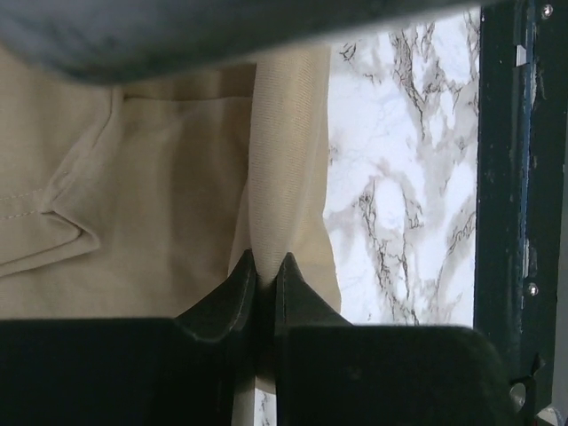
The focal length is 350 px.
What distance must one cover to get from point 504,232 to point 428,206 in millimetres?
101

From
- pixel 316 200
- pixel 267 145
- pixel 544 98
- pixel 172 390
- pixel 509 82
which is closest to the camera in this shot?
pixel 172 390

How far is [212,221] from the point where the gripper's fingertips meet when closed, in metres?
0.039

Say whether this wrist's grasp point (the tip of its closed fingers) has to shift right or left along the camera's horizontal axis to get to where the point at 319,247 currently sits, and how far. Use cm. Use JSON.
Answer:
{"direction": "right", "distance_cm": 2.5}

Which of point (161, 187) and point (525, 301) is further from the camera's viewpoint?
point (525, 301)

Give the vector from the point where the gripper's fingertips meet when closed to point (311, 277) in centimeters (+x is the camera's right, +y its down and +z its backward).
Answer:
(2.1, 1.5, -4.6)

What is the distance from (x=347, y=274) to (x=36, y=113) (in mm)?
177

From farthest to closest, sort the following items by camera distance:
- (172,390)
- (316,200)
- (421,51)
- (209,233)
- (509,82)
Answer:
(509,82), (421,51), (316,200), (209,233), (172,390)

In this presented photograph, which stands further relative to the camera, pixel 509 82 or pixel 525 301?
pixel 525 301

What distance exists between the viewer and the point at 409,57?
0.741 ft

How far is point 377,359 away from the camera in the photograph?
0.101ft

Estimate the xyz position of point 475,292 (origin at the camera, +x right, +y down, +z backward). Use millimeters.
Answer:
(156, 62, -284)

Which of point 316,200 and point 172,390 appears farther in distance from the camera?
point 316,200

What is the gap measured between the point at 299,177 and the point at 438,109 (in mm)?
167

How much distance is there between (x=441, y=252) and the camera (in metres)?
0.259

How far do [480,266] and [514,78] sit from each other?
6.17 inches

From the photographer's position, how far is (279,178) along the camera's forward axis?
4.77 inches

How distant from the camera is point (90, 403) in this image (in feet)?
0.096

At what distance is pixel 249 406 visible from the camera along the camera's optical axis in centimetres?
10.3

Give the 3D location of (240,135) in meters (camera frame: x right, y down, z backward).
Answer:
(-0.023, -0.040, -0.170)

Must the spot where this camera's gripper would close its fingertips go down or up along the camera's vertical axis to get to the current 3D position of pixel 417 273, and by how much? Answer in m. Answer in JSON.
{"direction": "down", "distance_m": 0.022}

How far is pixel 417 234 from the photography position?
9.66 inches

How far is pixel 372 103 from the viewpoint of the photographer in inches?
8.46

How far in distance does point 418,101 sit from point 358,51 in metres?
0.058

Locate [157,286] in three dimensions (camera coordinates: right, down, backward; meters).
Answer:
(-0.060, 0.032, -0.161)

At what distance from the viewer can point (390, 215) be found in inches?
9.12

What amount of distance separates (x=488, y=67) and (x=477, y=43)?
0.069ft
